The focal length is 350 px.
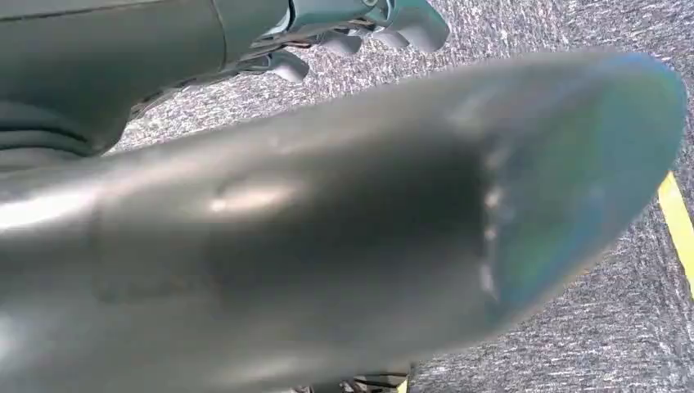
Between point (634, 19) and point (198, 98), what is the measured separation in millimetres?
629

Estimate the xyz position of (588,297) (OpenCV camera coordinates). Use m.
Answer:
(0.285, 0.120, 0.419)

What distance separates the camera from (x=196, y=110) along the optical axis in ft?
1.905

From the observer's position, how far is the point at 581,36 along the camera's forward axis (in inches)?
17.44

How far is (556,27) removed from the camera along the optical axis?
1.480 feet

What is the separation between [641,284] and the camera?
408mm

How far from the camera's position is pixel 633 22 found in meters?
0.429

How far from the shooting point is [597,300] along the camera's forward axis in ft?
1.368

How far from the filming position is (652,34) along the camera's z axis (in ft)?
1.389

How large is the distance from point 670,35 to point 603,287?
1.033 feet

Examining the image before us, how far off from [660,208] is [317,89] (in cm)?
47.1

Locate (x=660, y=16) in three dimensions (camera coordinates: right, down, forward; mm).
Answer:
(374, -221, 423)

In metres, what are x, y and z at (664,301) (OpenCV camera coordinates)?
(0.361, 0.120, 0.401)

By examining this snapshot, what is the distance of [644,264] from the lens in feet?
1.341

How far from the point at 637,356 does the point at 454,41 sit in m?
0.453

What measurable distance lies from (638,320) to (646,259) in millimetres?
72

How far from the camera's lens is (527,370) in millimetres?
431

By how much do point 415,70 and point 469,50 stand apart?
0.077 metres
